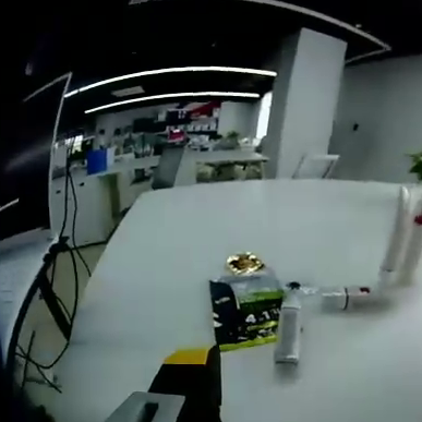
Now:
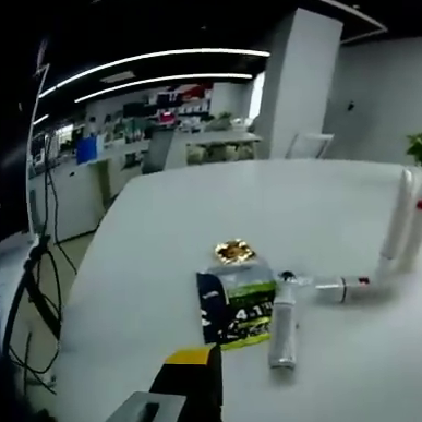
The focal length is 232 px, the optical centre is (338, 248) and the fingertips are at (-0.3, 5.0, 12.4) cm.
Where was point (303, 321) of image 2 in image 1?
[307, 326]
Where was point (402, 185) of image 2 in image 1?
[400, 202]
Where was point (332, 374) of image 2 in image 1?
[333, 373]
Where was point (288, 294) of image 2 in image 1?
[294, 301]
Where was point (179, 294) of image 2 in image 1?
[191, 300]
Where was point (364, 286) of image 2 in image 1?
[365, 295]
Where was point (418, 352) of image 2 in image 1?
[416, 356]
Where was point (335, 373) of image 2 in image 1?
[336, 372]
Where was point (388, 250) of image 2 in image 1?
[388, 263]
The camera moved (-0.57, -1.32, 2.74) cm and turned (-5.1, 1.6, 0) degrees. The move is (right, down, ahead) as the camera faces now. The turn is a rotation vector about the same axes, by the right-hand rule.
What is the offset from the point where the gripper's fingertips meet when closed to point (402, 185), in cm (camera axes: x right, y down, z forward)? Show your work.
In image 1: (400, 202)
Lens distortion: small
Without the rotation = (400, 202) rotated by (5.1, -1.6, 0) degrees = (394, 181)
Parallax in x = 394 - 402 = -8 px, too small to triangulate
Estimated depth ≈ 31.9 cm
Right of the camera ≈ 9.3 cm
Down from the camera ≈ -9.1 cm
From the fingertips = (right, down, depth) - fingertips = (9.3, -9.1, 31.9) - (-0.3, 5.0, 12.4) = (9.6, -14.1, 19.5) cm
Would closing now pinch that exact spot? no
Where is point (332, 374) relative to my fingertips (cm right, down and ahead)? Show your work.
In image 1: (333, 373)
Lens distortion: noticeable, but triangulation still works here
Without the rotation = (333, 373) rotated by (5.1, -1.6, 0) degrees = (327, 348)
Parallax in y = 348 - 374 = -26 px
Pixels from centre = 348 - 248 = 100 px
Depth = (focal length × move down - pixels from centre × move ahead) / parallax = (232 × (-1.32) - 100 × 2.74) / (-26) = (-306.24 - 274) / (-26) = -580.24 / (-26) = 22.3 cm
Right of the camera ≈ -0.8 cm
Down from the camera ≈ 13.6 cm
From the fingertips = (right, down, depth) - fingertips = (-0.8, 13.6, 22.3) - (-0.3, 5.0, 12.4) = (-0.5, 8.6, 9.9) cm
Would closing now pinch that exact spot? no
